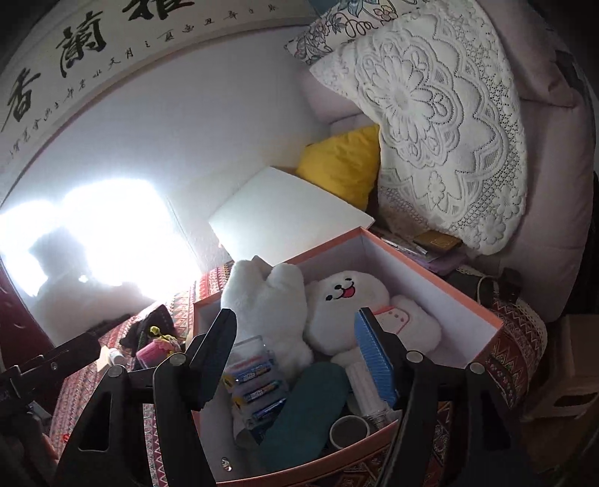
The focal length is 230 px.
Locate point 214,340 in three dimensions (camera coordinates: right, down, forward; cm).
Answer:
(-3.4, 3.7, 9.0)

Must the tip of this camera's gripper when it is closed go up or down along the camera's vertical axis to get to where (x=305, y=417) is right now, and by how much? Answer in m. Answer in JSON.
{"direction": "down", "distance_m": 0.152}

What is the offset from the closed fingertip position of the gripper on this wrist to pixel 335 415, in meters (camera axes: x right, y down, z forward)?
(0.046, 0.149, 0.085)

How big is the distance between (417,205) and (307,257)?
33.8 centimetres

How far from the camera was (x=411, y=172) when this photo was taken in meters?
0.496

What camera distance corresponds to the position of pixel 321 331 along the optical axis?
1.015 feet

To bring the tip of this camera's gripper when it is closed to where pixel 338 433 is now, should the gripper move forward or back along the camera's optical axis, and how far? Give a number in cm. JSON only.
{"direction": "forward", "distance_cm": 6.5}

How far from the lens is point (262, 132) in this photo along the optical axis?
0.774m

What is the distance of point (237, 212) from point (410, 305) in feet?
1.985

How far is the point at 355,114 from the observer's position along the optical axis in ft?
2.086

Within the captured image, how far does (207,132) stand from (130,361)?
79.5cm

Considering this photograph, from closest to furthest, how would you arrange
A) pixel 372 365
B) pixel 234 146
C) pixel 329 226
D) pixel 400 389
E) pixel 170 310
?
pixel 400 389 < pixel 372 365 < pixel 329 226 < pixel 170 310 < pixel 234 146

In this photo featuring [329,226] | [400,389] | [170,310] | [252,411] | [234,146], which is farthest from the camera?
[234,146]

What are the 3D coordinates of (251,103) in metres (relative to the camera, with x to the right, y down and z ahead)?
(-0.158, -0.566, 0.718)

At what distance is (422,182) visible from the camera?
0.473 meters

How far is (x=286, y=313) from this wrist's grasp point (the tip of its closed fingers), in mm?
187

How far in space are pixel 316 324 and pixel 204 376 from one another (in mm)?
259

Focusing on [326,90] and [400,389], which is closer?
[400,389]

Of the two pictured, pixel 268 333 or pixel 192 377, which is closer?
pixel 192 377

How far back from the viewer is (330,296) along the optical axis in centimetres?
33.5

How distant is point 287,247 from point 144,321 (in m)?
0.413

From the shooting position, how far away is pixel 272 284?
33.1 cm

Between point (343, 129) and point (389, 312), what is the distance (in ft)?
2.286

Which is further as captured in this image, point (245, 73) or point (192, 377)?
point (245, 73)

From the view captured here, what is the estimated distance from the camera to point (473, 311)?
0.198m

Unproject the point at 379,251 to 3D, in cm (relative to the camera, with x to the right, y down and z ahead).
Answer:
(14.9, -0.5, 38.2)

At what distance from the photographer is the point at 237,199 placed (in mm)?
788
